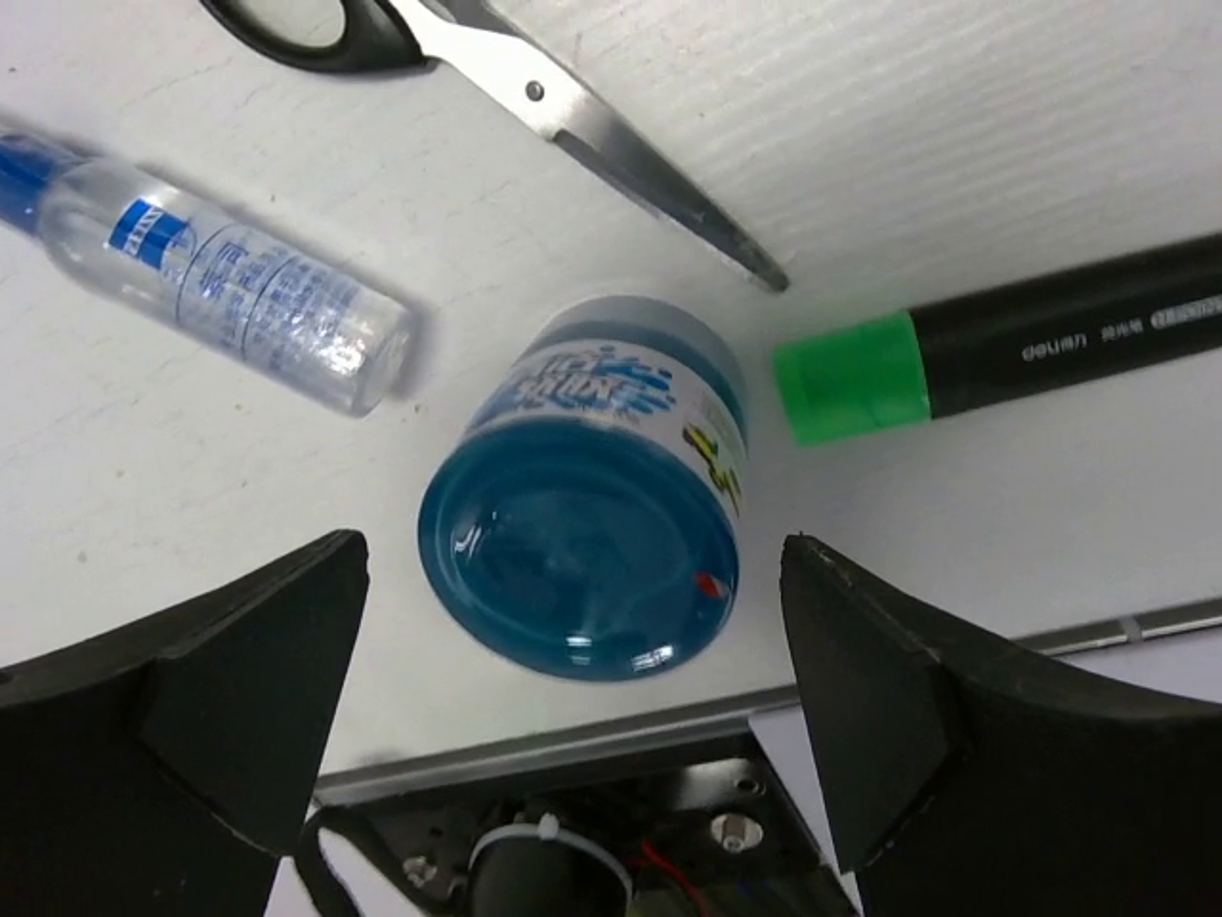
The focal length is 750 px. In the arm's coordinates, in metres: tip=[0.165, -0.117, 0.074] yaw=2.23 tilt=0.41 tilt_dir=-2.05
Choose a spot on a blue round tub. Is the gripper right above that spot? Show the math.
Blue round tub: at (583, 497)
Where the gripper would land: (569, 549)
Gap right in the image ~ 0.004 m
Gap up in the image ~ 0.016 m
Image right, in the arm's axes = (cos(yaw), sin(yaw)) = (cos(2.23), sin(2.23)) = (-0.612, 0.790)
Image up, in the arm's axes = (-sin(yaw), cos(yaw)) = (-0.790, -0.612)
Move = gap right * image right + gap up * image up = 0.004 * (-0.612, 0.790) + 0.016 * (-0.790, -0.612) = (-0.015, -0.007) m
New position = tip + move = (0.165, -0.117) + (-0.015, -0.007) = (0.150, -0.124) m
Distance to move = sqrt((-0.015)**2 + (-0.007)**2) = 0.017 m
Lined up (within 0.02 m)? 0.017 < 0.02, so yes
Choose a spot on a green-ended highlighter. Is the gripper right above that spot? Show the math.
Green-ended highlighter: at (993, 350)
Where the gripper would land: (569, 549)
Gap right in the image ~ 0.084 m
Gap up in the image ~ 0.030 m
Image right, in the arm's axes = (cos(yaw), sin(yaw)) = (cos(2.23), sin(2.23)) = (-0.612, 0.790)
Image up, in the arm's axes = (-sin(yaw), cos(yaw)) = (-0.790, -0.612)
Move = gap right * image right + gap up * image up = 0.084 * (-0.612, 0.790) + 0.030 * (-0.790, -0.612) = (-0.075, 0.048) m
New position = tip + move = (0.165, -0.117) + (-0.075, 0.048) = (0.090, -0.069) m
Distance to move = sqrt((-0.075)**2 + 0.048**2) = 0.089 m
Lined up (within 0.02 m)? 0.089 >= 0.02, so no
